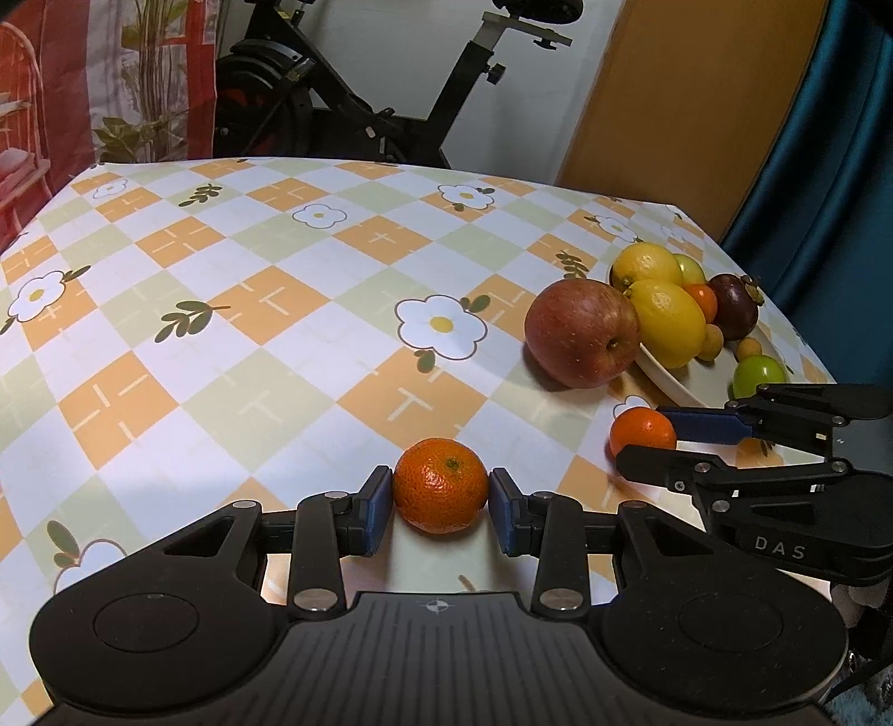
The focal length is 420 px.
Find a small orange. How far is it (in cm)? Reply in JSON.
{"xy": [441, 485], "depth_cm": 13.9}
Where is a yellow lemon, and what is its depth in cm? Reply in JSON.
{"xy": [671, 319], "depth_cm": 22.8}
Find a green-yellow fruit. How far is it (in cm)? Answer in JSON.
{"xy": [692, 276], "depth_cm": 29.6}
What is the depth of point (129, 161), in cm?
62.6
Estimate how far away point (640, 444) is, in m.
0.182
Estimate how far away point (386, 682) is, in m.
0.044
